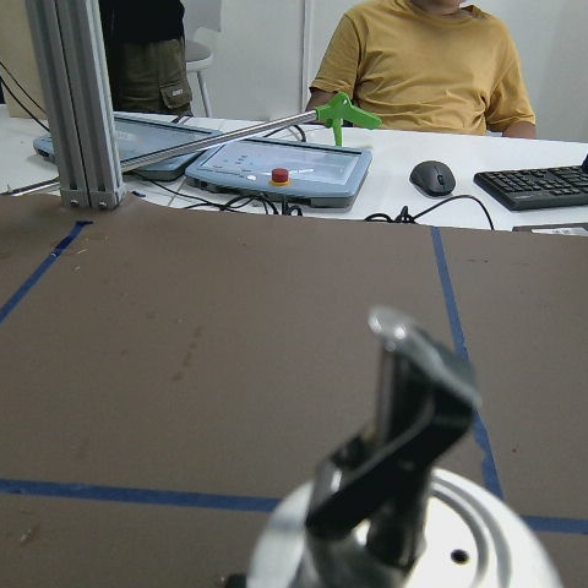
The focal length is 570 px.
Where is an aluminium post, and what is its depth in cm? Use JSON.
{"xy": [80, 112], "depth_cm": 59.0}
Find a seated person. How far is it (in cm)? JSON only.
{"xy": [429, 61], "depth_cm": 143.7}
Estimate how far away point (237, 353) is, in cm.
46.5
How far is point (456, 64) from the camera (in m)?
1.438
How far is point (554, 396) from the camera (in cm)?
44.5
